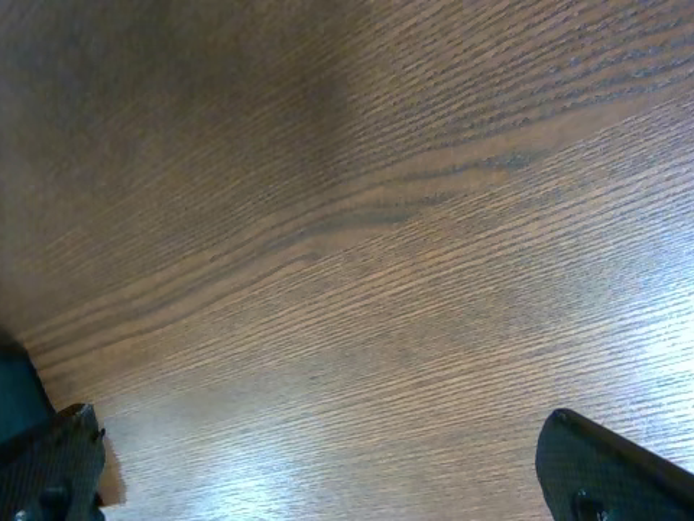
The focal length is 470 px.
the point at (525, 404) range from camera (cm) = 20.7
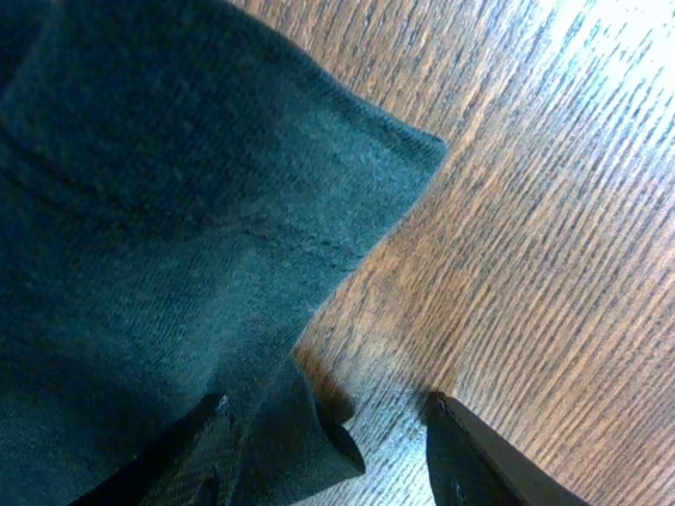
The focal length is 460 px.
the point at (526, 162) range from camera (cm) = 7.4
